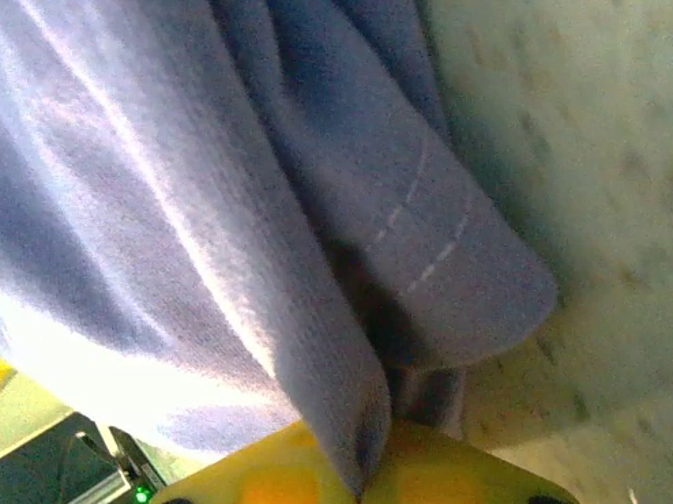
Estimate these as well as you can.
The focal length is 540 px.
(1) what is distance of the point at x=184, y=67 to the camera
Solution: Approximately 62 millimetres.
(2) Which has more distance from the camera: the point at x=220, y=363 or the point at x=458, y=255?
Solution: The more distant is the point at x=220, y=363.
(3) What's the distance to the point at x=307, y=442 from the camera position?
Solution: Around 78 millimetres.
(4) What's the camera depth reading for the point at x=540, y=324?
Solution: The depth is 67 millimetres.
(5) Find the distance between the point at x=360, y=123 and the camera.
Solution: Somewhere near 63 millimetres.
(6) How far does the camera sit from the point at x=323, y=15?
Solution: That's 63 millimetres.
(7) Straight-line distance, the point at x=458, y=255 to the point at x=540, y=324?
Solution: Somewhere around 14 millimetres.
